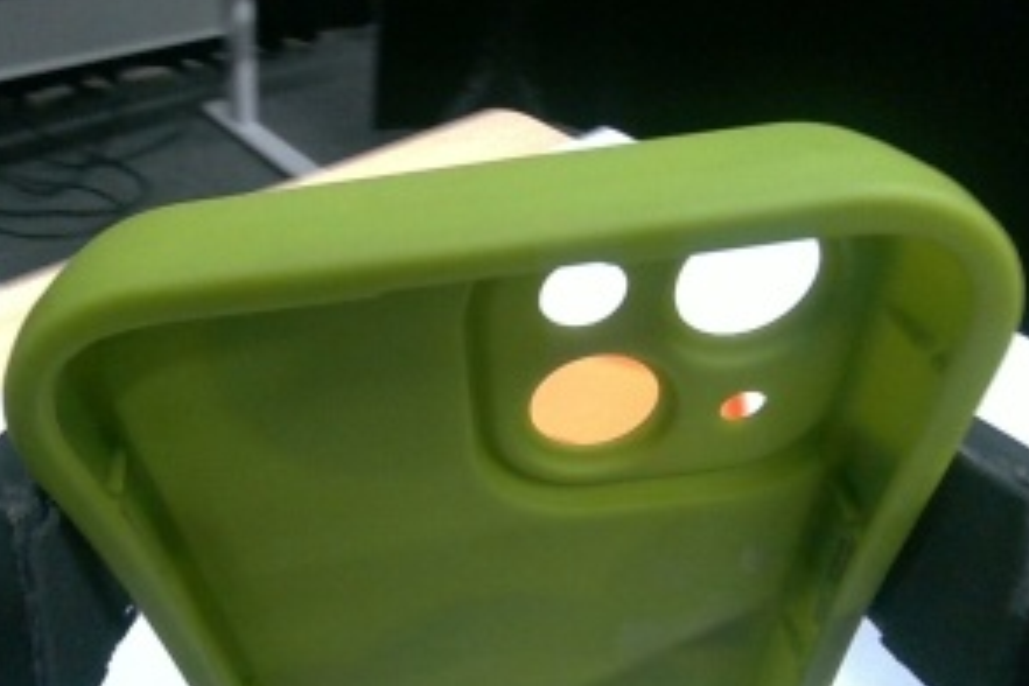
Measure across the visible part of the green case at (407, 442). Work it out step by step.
Actual size ≈ 8.0 cm
Opposite edges: (19, 442), (957, 442)
Apparent size = 957 - 19 = 938 px
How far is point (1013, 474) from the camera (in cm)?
6.7
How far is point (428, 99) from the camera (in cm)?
158.7
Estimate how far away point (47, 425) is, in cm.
6.1
